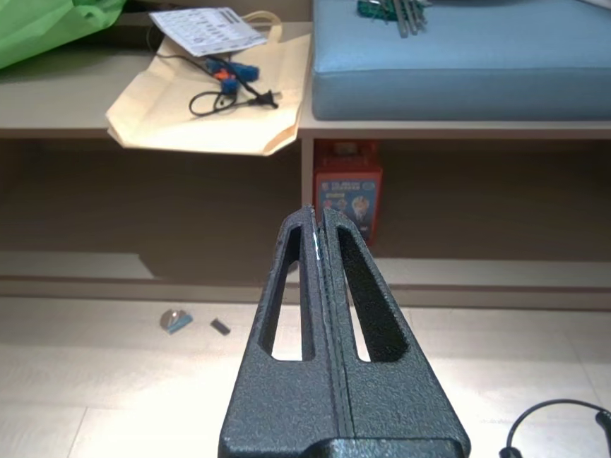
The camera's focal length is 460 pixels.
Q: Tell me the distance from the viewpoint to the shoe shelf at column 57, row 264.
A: 978 millimetres
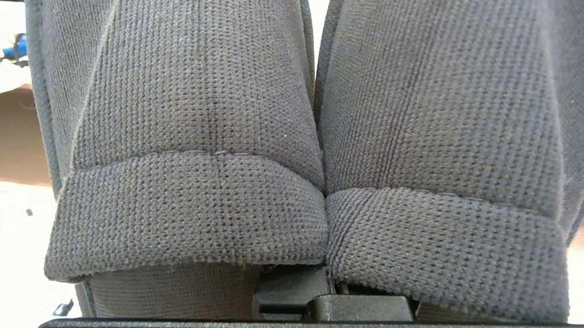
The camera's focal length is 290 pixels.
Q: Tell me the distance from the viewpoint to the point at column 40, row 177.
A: 948 millimetres
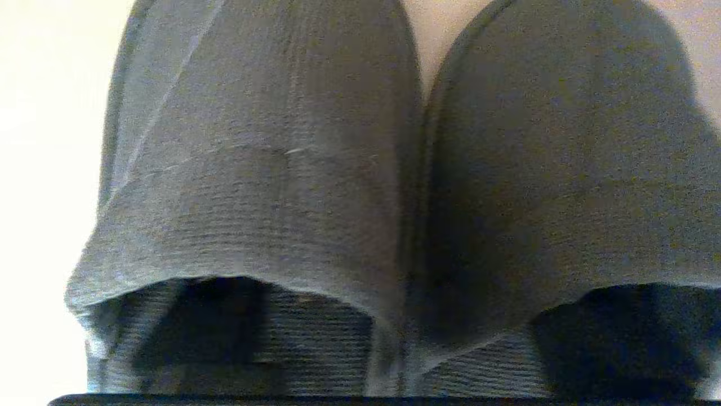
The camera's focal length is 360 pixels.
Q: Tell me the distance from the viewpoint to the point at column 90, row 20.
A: 134 millimetres
